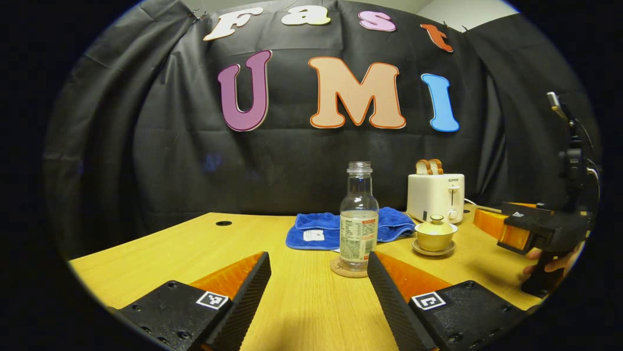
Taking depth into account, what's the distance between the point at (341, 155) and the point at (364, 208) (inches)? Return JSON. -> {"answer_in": 14.8}
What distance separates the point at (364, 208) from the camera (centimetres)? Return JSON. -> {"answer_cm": 26.0}
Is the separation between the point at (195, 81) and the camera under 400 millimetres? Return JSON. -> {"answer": false}
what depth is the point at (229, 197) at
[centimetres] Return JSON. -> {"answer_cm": 64.7}
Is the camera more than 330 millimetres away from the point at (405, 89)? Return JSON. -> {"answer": true}
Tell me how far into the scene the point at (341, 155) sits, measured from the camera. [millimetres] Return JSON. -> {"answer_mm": 613}
